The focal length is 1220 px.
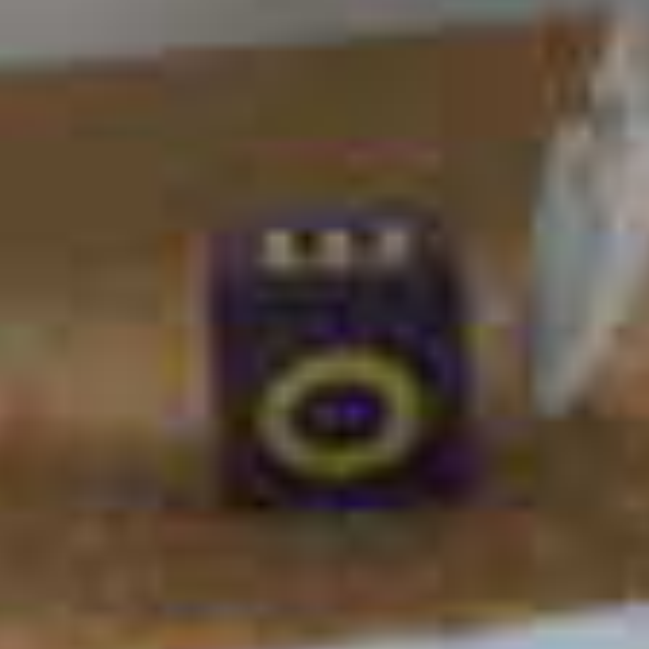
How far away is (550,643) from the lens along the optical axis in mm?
154

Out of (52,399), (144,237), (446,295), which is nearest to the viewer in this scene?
(446,295)

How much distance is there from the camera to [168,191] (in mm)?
295

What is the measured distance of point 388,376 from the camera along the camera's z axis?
0.527 ft

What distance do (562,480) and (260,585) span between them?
4.7 centimetres

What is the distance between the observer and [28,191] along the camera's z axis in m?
0.298

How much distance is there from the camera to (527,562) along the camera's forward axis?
16.1cm

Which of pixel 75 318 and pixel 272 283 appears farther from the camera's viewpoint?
pixel 75 318

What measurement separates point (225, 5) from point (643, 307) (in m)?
0.239

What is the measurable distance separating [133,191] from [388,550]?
15.6cm

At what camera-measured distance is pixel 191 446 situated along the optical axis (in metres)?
0.189

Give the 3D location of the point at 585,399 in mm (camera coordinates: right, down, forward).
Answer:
(41, 12, 194)

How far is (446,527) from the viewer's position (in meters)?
0.167

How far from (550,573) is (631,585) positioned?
0.010m

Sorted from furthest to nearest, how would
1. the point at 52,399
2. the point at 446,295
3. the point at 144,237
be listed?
1. the point at 144,237
2. the point at 52,399
3. the point at 446,295

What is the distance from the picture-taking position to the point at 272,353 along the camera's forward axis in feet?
0.520

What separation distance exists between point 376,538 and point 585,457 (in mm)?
35

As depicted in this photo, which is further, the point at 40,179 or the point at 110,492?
the point at 40,179

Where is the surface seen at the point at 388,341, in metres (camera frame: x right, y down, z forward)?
(0.008, 0.002, 0.158)

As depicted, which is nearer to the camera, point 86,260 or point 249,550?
point 249,550

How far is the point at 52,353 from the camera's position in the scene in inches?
8.64

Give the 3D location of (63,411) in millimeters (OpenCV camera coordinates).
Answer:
(-43, 14, 201)

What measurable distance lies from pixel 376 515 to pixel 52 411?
0.204ft
